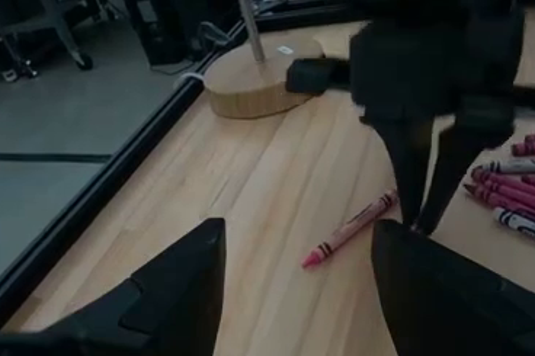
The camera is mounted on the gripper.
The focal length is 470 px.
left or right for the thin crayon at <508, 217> Right
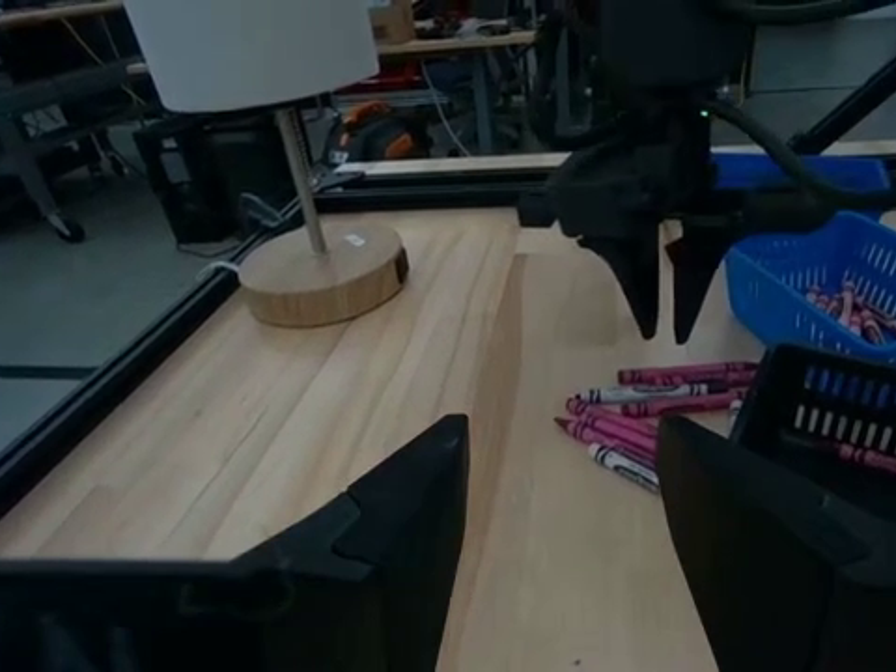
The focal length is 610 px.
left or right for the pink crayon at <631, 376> Right
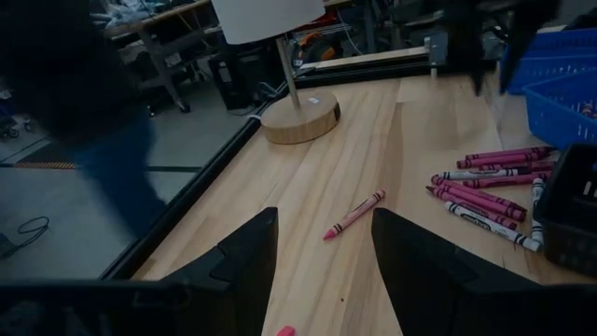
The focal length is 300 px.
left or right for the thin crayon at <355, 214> Right
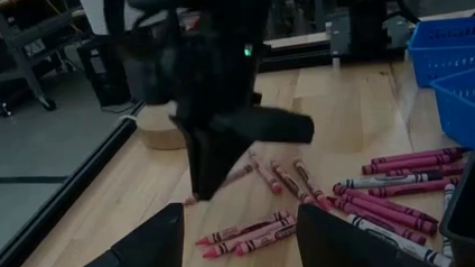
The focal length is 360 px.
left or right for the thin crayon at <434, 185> Right
